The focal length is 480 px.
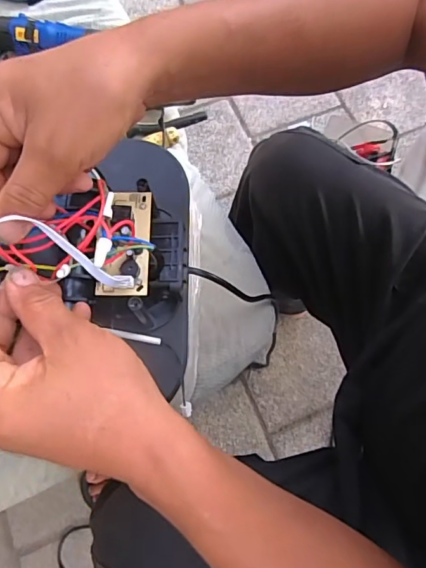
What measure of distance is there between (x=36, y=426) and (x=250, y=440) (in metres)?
0.744

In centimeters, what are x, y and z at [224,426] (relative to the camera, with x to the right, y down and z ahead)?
(2.2, 27.5, 93.9)

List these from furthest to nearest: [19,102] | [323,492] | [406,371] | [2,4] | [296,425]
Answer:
1. [296,425]
2. [2,4]
3. [323,492]
4. [406,371]
5. [19,102]

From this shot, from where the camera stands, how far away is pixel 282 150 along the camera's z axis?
548 mm

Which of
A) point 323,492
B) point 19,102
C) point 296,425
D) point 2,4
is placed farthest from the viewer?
point 296,425

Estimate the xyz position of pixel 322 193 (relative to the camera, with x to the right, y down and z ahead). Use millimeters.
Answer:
(122, -102, 529)

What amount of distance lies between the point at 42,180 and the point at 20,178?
0.54 inches

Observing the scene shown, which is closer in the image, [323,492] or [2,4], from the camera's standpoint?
[323,492]

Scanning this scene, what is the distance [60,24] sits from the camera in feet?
2.261

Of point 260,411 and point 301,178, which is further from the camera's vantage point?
point 260,411

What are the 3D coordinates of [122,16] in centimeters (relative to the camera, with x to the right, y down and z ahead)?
(-14.6, -43.0, 74.2)

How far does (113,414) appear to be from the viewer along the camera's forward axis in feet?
0.829

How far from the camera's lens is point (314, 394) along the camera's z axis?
95.2cm

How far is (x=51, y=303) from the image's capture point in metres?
0.291

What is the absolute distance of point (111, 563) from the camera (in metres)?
0.414

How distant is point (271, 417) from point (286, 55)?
74.1 cm

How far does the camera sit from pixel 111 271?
35.4 cm

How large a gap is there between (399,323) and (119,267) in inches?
11.93

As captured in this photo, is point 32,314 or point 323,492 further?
point 323,492

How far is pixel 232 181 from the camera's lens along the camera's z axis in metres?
1.093

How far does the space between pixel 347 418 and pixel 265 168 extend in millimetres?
291

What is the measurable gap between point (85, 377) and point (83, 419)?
0.022m

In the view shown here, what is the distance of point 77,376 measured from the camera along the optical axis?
25.6 centimetres
